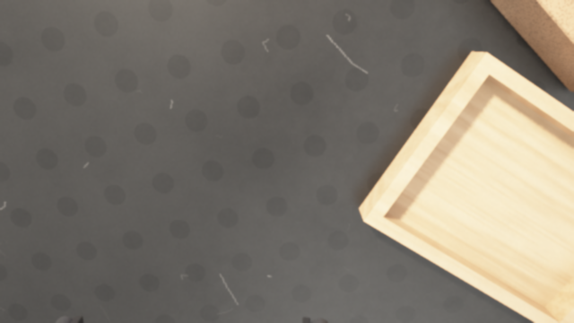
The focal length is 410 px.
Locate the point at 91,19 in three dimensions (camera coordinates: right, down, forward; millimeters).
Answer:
(-104, -76, 218)

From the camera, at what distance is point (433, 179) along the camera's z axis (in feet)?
0.78

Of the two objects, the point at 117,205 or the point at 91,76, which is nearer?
the point at 91,76

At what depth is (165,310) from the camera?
268 millimetres

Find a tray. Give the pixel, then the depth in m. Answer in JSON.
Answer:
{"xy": [489, 190], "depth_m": 0.237}

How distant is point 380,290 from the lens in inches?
10.25

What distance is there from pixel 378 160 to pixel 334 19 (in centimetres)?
8.2

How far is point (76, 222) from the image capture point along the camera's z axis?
0.25 metres

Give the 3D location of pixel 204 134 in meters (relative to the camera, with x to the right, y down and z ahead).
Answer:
(-0.047, -0.016, 0.235)

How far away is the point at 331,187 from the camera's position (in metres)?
0.24

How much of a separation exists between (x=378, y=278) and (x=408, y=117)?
103 millimetres

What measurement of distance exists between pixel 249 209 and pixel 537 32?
0.18 m

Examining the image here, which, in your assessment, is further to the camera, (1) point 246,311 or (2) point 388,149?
(1) point 246,311

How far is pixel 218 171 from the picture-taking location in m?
0.24

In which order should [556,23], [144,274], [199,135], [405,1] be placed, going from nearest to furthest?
[556,23], [405,1], [199,135], [144,274]

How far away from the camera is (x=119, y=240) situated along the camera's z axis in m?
0.25

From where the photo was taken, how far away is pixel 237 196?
9.64 inches

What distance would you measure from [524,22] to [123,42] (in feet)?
0.68
